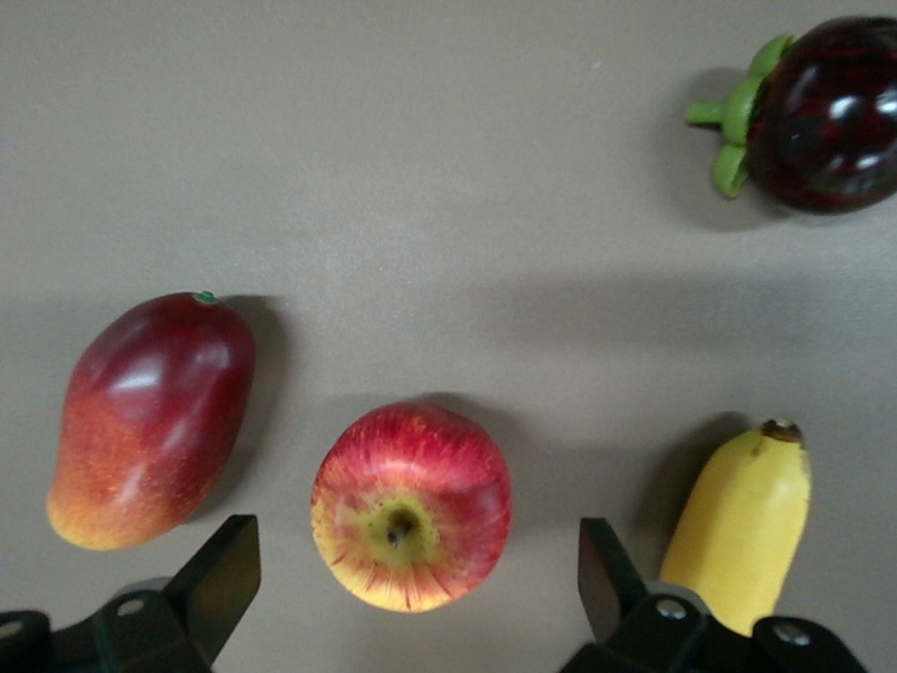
If sunlight bounced off a mirror at the elongated red-yellow fruit at 149,418 and landed on the apple at 411,506, which way in the frame would the reflected light travel, left or right?
[a] left [b] right
[b]
Seen from the camera, does reaching the apple at 411,506 from its right put the hand between the elongated red-yellow fruit at 149,418 and the apple at 411,506?
[a] yes [b] no
[b]
